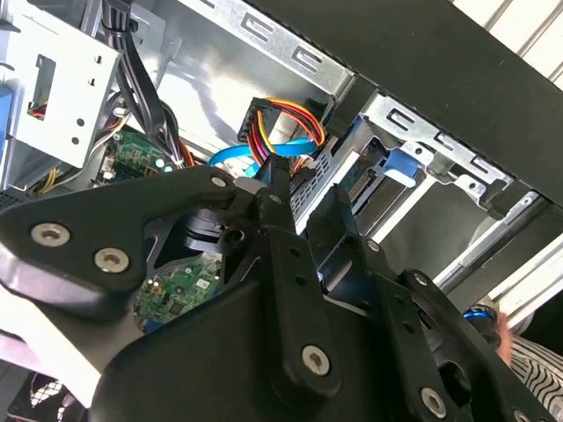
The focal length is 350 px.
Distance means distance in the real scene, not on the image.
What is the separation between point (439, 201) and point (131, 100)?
0.22 m

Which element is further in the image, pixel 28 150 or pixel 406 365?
pixel 28 150

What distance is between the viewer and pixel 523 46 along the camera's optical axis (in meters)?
0.29

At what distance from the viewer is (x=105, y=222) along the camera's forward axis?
0.243 ft

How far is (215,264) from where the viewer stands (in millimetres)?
385

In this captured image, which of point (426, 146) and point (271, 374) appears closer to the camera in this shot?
point (271, 374)

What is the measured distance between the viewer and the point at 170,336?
0.06 m

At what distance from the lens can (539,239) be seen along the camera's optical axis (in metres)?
0.17

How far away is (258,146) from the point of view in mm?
174

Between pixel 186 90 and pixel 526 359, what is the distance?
0.79 metres

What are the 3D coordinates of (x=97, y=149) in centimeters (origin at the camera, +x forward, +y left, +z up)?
(32.0, 16.8, 5.6)

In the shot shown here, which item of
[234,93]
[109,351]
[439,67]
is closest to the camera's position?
[109,351]

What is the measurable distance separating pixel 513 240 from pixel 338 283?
0.11m

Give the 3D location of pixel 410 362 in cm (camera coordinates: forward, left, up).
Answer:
(7.3, -2.8, -3.3)

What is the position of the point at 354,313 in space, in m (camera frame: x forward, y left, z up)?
(0.091, -0.019, -0.027)

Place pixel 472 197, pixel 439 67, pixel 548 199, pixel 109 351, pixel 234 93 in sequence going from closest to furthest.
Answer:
pixel 109 351
pixel 439 67
pixel 548 199
pixel 472 197
pixel 234 93

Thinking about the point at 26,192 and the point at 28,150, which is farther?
the point at 26,192

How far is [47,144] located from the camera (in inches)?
6.33

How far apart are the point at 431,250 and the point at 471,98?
0.12 metres

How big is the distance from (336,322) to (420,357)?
0.02 metres

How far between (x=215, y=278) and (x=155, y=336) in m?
0.34

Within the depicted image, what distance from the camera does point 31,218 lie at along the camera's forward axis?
2.62 inches

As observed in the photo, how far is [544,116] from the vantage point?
0.14 meters
